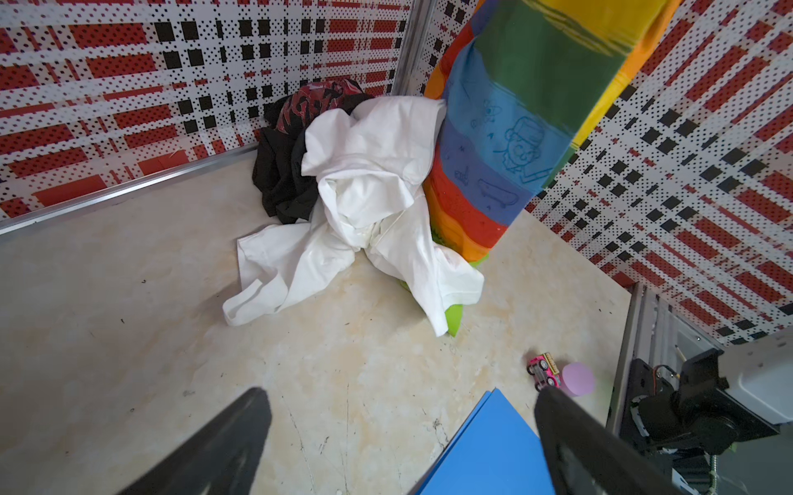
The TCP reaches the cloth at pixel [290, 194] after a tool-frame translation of 165mm to the left, 40mm down and 354mm forward.
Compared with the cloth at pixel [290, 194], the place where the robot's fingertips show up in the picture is lower.
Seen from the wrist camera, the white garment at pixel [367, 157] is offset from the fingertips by 38mm to the left.
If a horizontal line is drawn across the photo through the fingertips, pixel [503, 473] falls below it.
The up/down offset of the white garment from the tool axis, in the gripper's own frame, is 22mm up.
